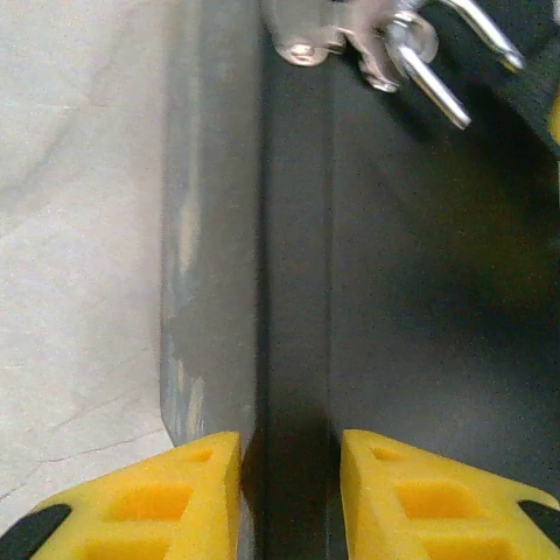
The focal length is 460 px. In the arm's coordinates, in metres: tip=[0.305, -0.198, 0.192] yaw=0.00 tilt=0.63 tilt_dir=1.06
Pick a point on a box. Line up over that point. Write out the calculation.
Box: at (295, 292)
Going straight down, the gripper lands at: (292, 454)
Gap right in the picture ≈ -0.001 m
Gap up in the picture ≈ 0.033 m
Picture right, in the arm's axes = (cos(yaw), sin(yaw)) = (cos(0.00), sin(0.00)) = (1.000, 0.000)
Picture up, in the arm's axes = (-sin(yaw), cos(yaw)) = (0.000, 1.000)
Move = gap right × picture right + gap up × picture up = -0.001 × (1.000, 0.000) + 0.033 × (0.000, 1.000) = (-0.001, 0.033) m
New position = tip + move = (0.305, -0.198) + (-0.001, 0.033) = (0.304, -0.165) m
Length of the move = √((-0.001)² + 0.033²) = 0.033 m
Lined up before moving (within 0.02 m)? 0.033 ≥ 0.02, so no
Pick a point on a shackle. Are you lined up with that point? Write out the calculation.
Shackle: at (435, 88)
Going straight down, the gripper lands at: (292, 454)
Gap right in the picture ≈ 0.030 m
Gap up in the picture ≈ 0.079 m
Picture right, in the arm's axes = (cos(yaw), sin(yaw)) = (cos(0.00), sin(0.00)) = (1.000, 0.000)
Picture up, in the arm's axes = (-sin(yaw), cos(yaw)) = (0.000, 1.000)
Move = gap right × picture right + gap up × picture up = 0.030 × (1.000, 0.000) + 0.079 × (0.000, 1.000) = (0.030, 0.079) m
New position = tip + move = (0.305, -0.198) + (0.030, 0.079) = (0.335, -0.119) m
Length of the move = √(0.030² + 0.079²) = 0.085 m
Lined up (within 0.02 m)? 0.085 ≥ 0.02, so no
